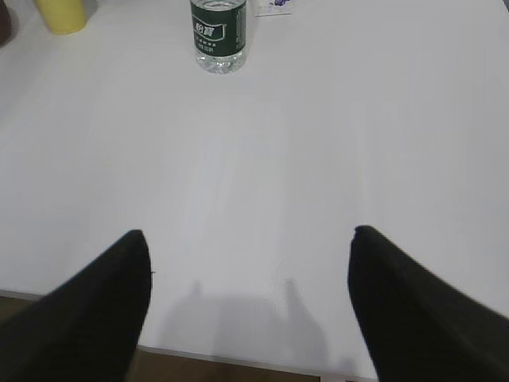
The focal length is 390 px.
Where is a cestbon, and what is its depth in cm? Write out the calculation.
Location: (219, 35)
Edge pixels: (193, 37), (245, 37)
Span in the image = 245 − 193 = 52 px
True span ≈ 5.4 cm
Distance from the camera = focal length × true span / span in the image = 390 × 5.4 / 52 = 40.5 cm
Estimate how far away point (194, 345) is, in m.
0.262
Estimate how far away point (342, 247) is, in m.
0.307
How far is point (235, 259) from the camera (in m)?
0.299
